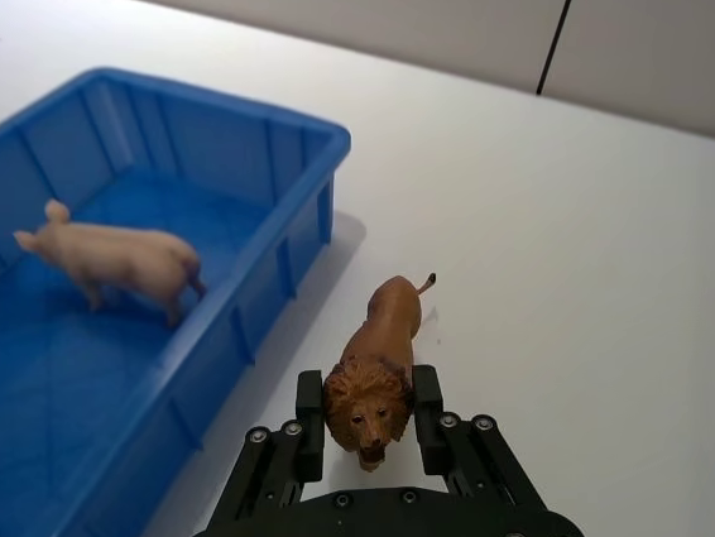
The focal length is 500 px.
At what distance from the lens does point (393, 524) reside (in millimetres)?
106

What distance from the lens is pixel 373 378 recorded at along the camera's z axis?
0.536 ft

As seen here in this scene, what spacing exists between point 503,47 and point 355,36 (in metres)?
0.145

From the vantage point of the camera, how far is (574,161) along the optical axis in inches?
15.06

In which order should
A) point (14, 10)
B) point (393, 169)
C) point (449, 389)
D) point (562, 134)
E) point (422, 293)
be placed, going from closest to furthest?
point (449, 389) < point (422, 293) < point (393, 169) < point (562, 134) < point (14, 10)

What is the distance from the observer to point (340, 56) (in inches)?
18.88

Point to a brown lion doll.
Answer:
(387, 317)

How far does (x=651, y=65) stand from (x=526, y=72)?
9.9 cm

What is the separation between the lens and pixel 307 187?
0.241m

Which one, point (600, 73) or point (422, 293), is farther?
point (600, 73)

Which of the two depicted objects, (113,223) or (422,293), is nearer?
(422,293)

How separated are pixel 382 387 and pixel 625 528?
135 mm

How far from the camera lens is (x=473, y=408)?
0.796ft

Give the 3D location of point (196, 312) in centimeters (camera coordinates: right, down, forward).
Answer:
(-6.1, 1.7, 18.9)

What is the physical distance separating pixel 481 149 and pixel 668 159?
0.146 metres

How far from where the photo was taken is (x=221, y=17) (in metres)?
0.535

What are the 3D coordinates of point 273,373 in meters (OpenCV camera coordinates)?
(-0.042, 0.053, 0.250)

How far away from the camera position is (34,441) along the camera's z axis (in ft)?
0.721
